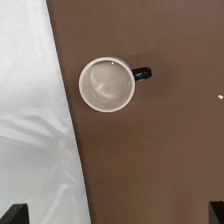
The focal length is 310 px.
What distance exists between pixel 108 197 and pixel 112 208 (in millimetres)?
28

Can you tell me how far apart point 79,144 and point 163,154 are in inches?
6.87

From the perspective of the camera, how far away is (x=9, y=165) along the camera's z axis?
667 millimetres

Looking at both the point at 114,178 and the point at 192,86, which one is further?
the point at 114,178

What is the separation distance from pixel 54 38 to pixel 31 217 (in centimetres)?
39.0

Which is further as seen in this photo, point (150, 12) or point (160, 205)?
point (160, 205)

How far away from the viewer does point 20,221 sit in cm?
14.6

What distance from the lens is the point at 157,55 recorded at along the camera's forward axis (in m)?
0.585

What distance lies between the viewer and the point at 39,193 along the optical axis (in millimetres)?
677

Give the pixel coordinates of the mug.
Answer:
[108, 83]

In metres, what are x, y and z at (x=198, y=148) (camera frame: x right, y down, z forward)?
(0.180, 0.076, 0.624)

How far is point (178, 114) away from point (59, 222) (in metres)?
0.349

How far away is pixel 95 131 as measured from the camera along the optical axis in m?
0.635

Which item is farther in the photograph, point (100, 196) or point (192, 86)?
point (100, 196)

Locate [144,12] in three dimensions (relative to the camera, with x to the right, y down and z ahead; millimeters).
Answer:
(61, -190, 567)

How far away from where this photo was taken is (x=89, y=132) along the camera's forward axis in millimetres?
637

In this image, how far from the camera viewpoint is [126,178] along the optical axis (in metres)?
0.655

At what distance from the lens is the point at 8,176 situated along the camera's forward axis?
0.673 metres
